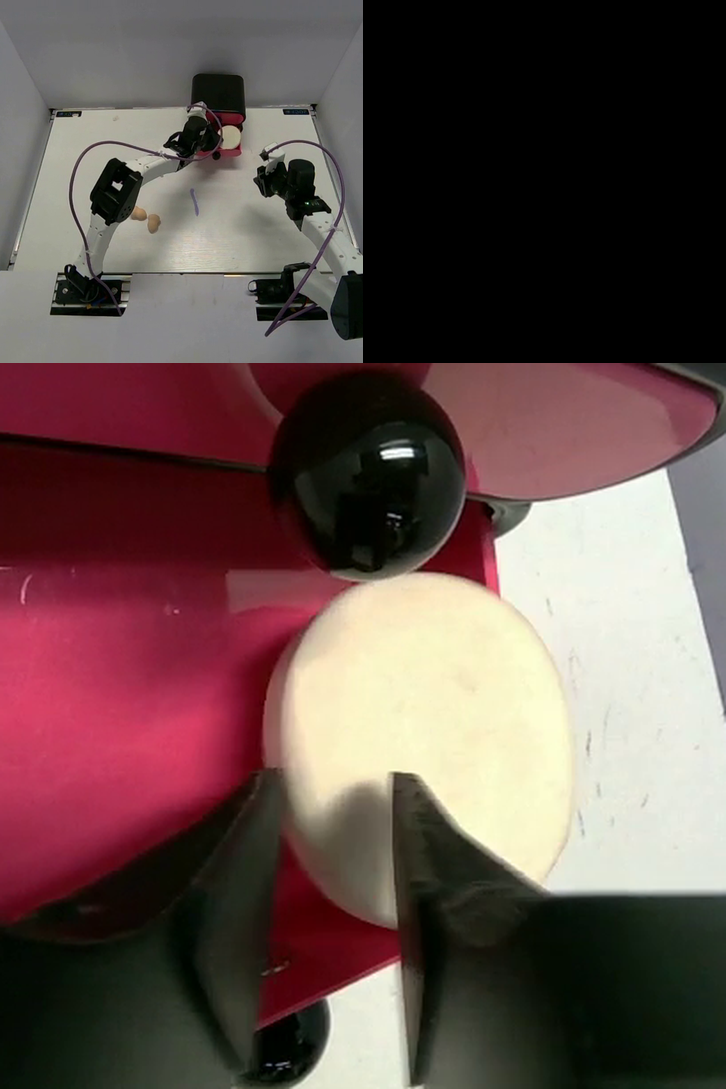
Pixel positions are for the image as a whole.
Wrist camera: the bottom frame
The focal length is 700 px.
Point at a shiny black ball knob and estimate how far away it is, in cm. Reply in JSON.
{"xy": [368, 474], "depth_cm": 9.8}
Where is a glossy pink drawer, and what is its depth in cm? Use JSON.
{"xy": [18, 701], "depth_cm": 14.9}
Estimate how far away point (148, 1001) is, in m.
0.063
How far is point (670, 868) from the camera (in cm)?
41.6
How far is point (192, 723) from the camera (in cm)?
17.3
